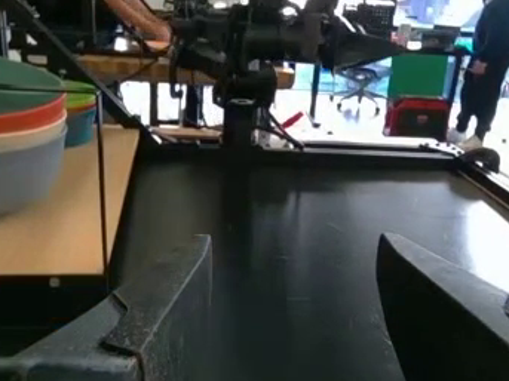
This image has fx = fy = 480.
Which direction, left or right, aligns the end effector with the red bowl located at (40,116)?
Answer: Left
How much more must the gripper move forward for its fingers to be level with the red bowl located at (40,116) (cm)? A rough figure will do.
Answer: Around 30 centimeters
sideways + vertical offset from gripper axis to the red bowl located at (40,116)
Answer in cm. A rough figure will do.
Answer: 20 centimeters to the left / 4 centimeters down
